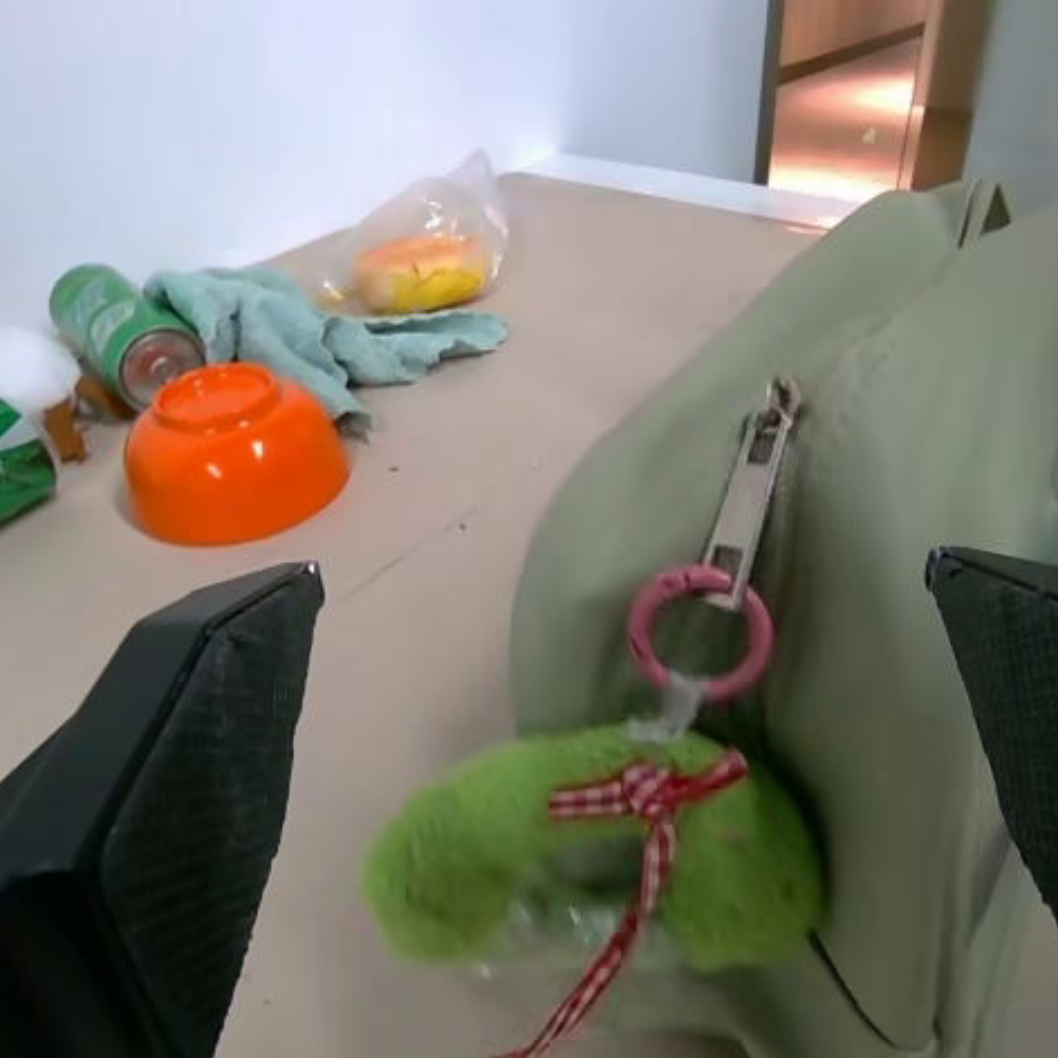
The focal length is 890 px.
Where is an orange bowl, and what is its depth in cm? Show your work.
Pixel: (238, 458)
Edges: (126, 479), (333, 427)
Apparent size = √((333 − 126)² + (479 − 427)²) = 213 px
True size ≈ 9.8 cm
Distance from the camera = focal length × true size ÷ apparent size = 890 × 9.8 ÷ 213 = 40.9 cm
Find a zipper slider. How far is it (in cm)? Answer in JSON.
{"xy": [769, 427], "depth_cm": 13.8}
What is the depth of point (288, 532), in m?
0.413
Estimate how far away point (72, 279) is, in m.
0.558
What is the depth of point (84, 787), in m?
0.060
